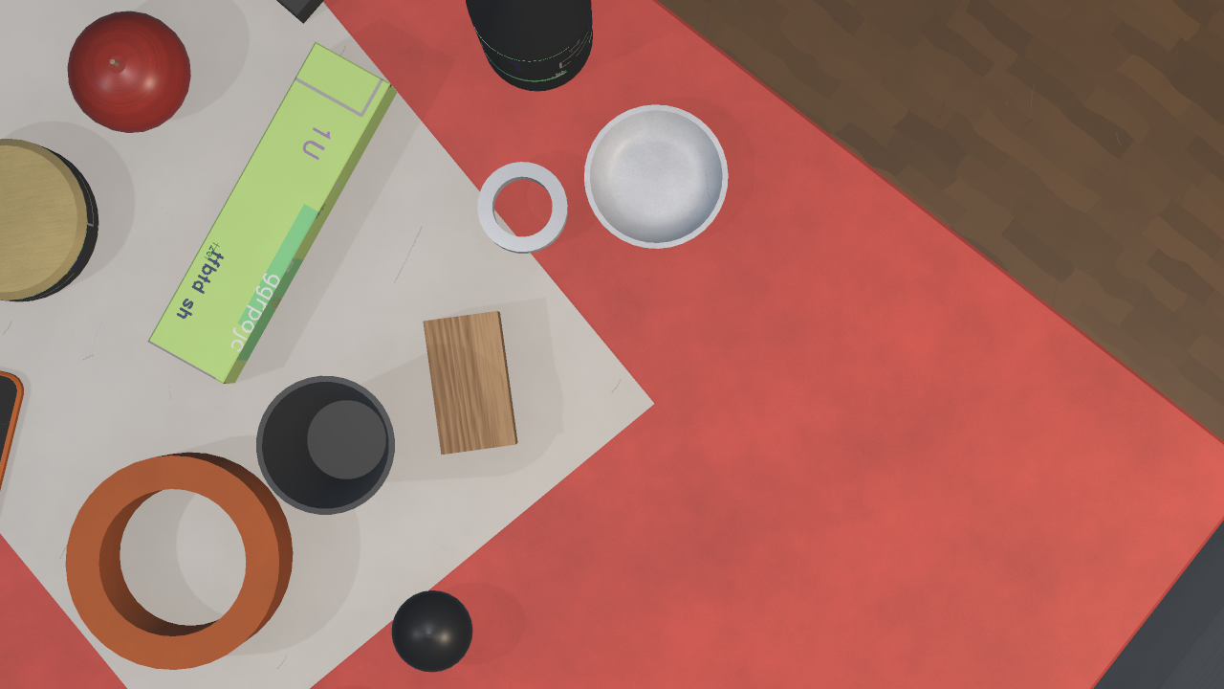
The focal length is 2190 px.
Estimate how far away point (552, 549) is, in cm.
117.9
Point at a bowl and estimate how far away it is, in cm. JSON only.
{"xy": [656, 176], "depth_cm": 117.8}
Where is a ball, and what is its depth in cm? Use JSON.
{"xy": [432, 631], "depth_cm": 113.5}
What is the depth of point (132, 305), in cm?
117.9
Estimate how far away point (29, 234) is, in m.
1.145
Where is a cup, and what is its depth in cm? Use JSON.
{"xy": [325, 445], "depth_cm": 117.4}
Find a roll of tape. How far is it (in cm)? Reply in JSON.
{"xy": [109, 587], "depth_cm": 114.2}
